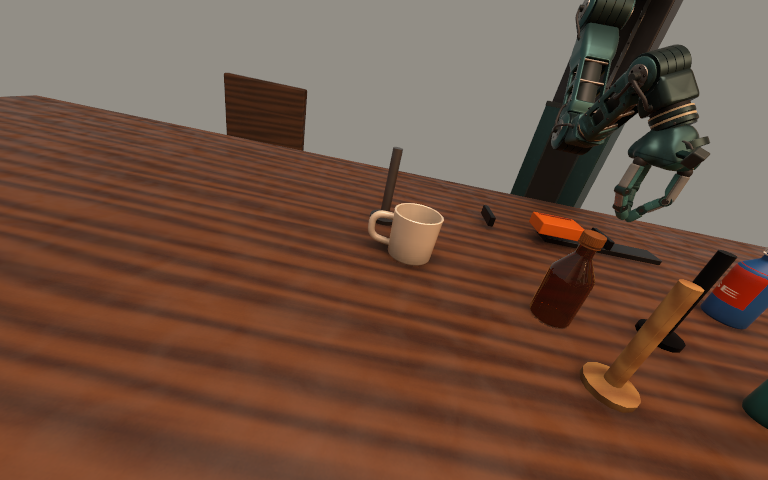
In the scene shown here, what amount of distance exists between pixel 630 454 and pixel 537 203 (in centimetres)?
75.2

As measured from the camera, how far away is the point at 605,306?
48.1 centimetres

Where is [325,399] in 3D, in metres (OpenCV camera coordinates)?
(-0.050, 0.136, 0.263)

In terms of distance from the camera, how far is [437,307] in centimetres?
40.0

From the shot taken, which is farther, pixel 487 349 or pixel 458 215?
pixel 458 215

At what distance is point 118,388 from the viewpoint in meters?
0.239

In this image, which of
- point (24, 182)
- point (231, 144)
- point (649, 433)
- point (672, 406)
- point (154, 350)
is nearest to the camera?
point (154, 350)

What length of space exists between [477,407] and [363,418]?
10.7cm

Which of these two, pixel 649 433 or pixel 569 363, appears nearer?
pixel 649 433

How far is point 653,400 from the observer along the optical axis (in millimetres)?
331

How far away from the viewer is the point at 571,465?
9.97 inches

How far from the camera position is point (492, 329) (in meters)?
0.382

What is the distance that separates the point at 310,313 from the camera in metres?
0.347

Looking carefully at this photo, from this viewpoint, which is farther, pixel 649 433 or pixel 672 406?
pixel 672 406

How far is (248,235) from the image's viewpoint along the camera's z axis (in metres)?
0.464

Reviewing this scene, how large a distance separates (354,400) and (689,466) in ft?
0.990

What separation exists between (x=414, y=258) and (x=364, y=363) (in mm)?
200

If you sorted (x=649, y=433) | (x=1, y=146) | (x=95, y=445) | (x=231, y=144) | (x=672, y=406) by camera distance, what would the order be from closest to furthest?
(x=95, y=445) < (x=649, y=433) < (x=672, y=406) < (x=1, y=146) < (x=231, y=144)

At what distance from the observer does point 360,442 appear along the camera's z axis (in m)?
0.238

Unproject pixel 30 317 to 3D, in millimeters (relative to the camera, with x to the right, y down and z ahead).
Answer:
(-318, 70, 277)

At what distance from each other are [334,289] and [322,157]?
616 millimetres

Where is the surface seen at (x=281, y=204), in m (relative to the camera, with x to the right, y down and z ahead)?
(-0.193, -0.067, 0.580)

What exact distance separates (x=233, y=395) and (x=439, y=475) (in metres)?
0.172
